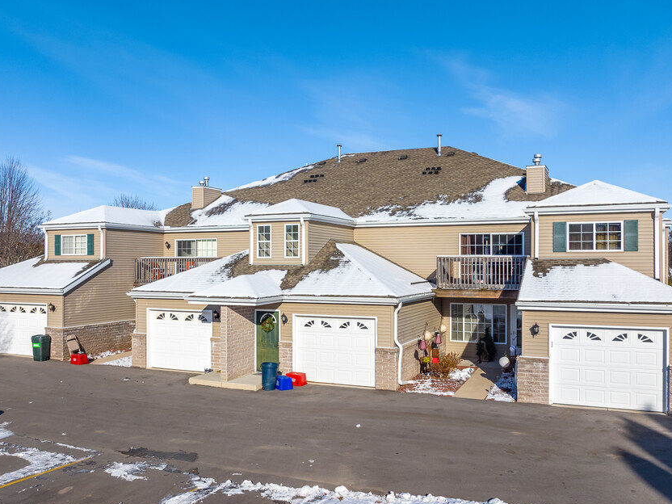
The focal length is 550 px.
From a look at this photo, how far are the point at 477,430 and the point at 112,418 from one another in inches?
344

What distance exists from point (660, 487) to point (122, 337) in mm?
21257

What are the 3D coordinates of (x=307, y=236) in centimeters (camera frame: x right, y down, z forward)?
(-106, -58, 2028)

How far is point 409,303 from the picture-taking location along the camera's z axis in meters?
18.0

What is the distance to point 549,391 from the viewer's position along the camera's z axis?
14630 mm

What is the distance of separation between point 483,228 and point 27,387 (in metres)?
16.6

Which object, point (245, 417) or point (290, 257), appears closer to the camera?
point (245, 417)

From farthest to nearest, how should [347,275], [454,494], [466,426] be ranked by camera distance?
1. [347,275]
2. [466,426]
3. [454,494]

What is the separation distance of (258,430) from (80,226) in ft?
52.7

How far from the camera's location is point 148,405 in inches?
577

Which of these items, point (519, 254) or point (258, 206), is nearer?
point (519, 254)

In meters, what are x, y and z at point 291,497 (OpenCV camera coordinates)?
(-0.70, 3.92, 8.66)

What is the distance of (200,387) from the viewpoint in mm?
17035

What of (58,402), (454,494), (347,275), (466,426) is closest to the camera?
(454,494)

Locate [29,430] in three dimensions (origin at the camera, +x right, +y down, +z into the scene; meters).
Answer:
(-6.98, 4.07, 12.25)

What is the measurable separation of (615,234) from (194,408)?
13.6 m

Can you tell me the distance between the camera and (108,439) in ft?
38.2

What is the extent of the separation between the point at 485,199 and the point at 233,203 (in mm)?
12362

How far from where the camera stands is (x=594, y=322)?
46.9ft

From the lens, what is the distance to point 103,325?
23326mm

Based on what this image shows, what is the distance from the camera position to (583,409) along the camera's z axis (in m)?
14.1

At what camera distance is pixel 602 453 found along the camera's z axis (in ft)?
35.5

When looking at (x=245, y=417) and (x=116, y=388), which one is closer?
(x=245, y=417)
